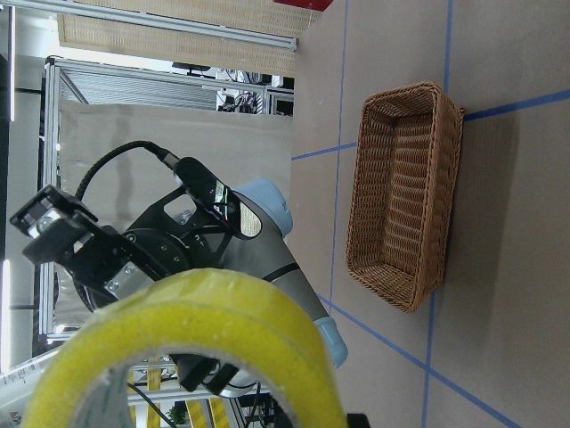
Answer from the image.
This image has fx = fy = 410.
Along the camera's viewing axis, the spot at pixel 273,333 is 11.9 centimeters out.
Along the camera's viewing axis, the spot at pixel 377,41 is 86.9 centimeters out.
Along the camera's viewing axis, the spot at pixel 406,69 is 76.3 centimeters out.
